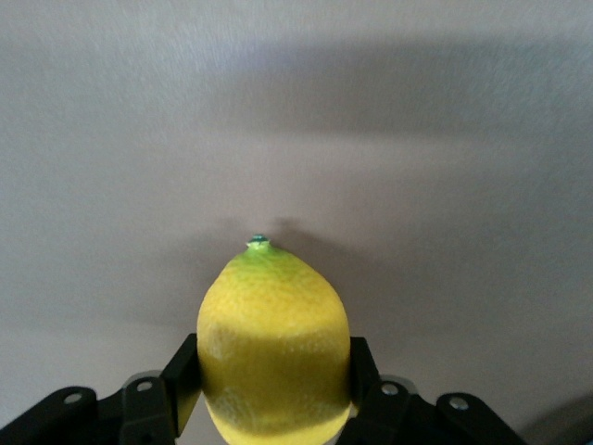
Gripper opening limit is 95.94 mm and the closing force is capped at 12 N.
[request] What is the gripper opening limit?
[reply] The gripper opening limit is 95.94 mm.
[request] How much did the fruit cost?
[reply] The photo can't show what the fruit cost.
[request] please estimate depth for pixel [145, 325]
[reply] 7.4 in
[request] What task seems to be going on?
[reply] A gripper seems to be grasping a lemon, perhaps to pick it up or place it.
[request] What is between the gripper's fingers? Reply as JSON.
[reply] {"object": "lemon", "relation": "between", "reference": "gripper fingers"}
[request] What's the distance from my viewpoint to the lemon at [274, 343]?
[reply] 4.8 in
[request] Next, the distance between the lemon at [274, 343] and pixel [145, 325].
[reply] 3.9 in
